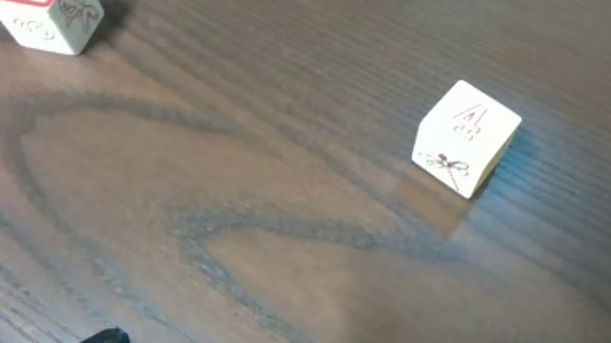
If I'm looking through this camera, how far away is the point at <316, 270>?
I'd estimate 8.0 inches.
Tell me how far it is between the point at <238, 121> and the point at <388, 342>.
They're about 4.5 inches apart.
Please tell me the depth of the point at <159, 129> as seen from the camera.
I'd estimate 9.4 inches.
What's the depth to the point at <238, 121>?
9.4 inches or so.
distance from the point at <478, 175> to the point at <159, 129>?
5.4 inches or so.
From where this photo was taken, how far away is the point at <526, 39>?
I'd estimate 10.0 inches.
